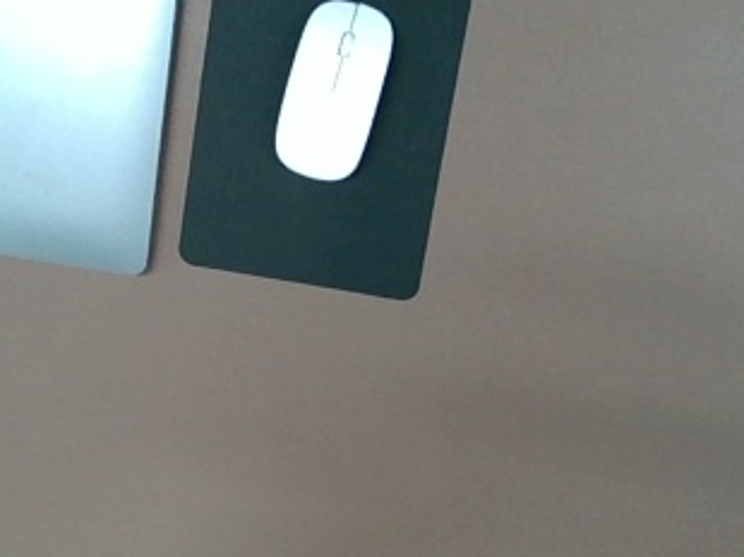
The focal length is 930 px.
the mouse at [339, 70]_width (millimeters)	59
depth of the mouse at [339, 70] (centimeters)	59
